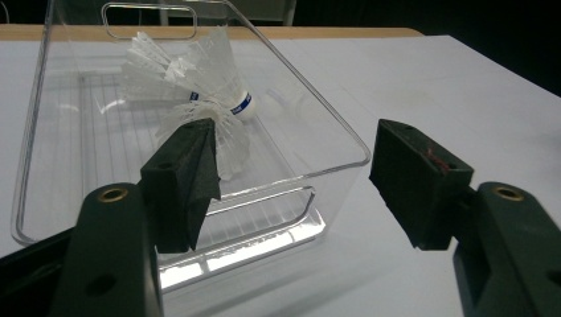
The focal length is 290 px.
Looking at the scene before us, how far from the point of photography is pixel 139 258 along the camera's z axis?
0.054m

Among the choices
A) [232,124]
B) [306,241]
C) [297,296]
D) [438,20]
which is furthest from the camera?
[438,20]

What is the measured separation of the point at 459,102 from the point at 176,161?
443 millimetres

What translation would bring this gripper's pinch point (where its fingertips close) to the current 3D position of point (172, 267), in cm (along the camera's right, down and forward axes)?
(-5.8, 5.9, 3.4)

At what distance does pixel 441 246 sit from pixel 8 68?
0.387 metres

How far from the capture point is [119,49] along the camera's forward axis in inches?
13.58

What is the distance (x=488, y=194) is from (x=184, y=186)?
7.9cm

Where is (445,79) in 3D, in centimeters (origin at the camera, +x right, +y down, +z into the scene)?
(26.4, -12.7, 45.9)

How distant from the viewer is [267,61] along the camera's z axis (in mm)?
249

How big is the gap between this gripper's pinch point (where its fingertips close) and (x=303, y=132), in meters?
0.119

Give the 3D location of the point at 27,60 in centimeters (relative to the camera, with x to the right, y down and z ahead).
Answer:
(-26.3, -10.3, 29.5)

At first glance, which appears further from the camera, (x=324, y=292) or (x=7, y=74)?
(x=7, y=74)

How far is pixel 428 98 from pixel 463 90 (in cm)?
9.0

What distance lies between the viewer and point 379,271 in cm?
19.3

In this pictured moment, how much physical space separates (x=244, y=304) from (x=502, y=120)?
420 mm

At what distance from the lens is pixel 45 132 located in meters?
0.141

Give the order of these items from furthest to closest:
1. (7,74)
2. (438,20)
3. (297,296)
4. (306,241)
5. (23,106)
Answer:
(438,20)
(7,74)
(23,106)
(306,241)
(297,296)

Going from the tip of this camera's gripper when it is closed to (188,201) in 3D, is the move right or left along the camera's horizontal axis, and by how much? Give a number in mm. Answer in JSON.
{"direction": "left", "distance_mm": 31}

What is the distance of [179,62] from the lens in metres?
0.255

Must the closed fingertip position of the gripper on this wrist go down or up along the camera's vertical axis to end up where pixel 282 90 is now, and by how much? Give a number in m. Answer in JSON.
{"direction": "up", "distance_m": 0.053}

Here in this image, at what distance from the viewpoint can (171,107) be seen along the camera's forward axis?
282mm

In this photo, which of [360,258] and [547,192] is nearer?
[360,258]

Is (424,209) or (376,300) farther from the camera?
(376,300)

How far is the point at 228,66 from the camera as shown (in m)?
0.251

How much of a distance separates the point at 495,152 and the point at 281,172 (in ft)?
0.865

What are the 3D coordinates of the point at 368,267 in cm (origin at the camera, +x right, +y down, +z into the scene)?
(5.9, 7.4, 19.4)

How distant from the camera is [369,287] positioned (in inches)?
7.23
